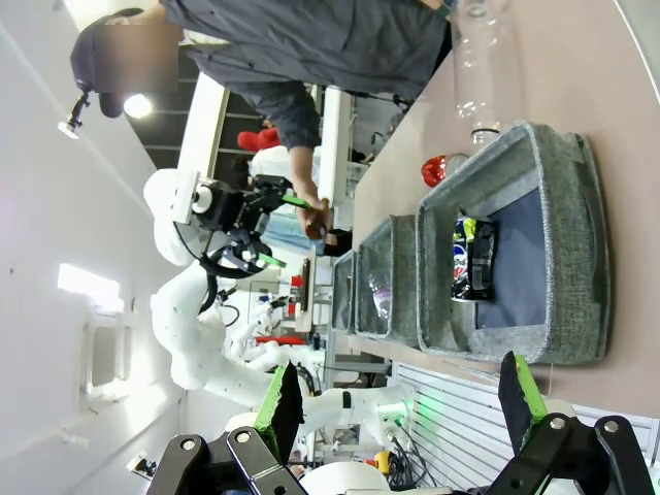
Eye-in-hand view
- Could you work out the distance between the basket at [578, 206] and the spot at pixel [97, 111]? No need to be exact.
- The distance is about 10 feet.
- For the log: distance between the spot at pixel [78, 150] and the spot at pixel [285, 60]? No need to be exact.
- 8 feet
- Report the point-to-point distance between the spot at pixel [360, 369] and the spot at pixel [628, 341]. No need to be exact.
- Around 7 feet, point to point.
